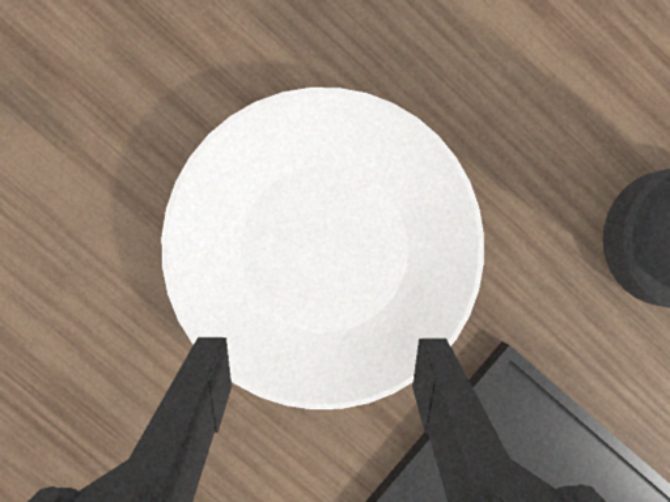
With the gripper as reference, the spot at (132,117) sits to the left.
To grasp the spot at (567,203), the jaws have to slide right.
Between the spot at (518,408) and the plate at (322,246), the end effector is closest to the plate.
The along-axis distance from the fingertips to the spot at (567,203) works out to fourteen centimetres.
